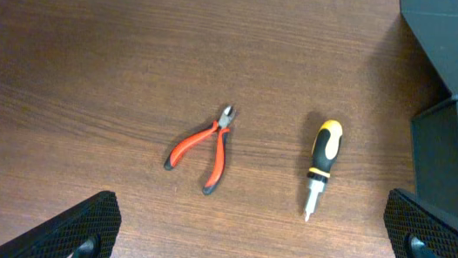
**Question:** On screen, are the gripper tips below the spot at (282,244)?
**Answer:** no

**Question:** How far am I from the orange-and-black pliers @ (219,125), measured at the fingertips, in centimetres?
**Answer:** approximately 26cm

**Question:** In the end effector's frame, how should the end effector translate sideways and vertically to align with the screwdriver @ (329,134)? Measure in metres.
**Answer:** right 0.09m, then down 0.10m

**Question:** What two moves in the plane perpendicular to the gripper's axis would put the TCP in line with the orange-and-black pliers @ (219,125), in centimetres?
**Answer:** left 4cm, then down 11cm

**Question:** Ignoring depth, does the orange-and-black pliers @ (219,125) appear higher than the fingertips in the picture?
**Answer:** yes

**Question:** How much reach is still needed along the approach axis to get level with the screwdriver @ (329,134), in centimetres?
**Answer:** approximately 21cm

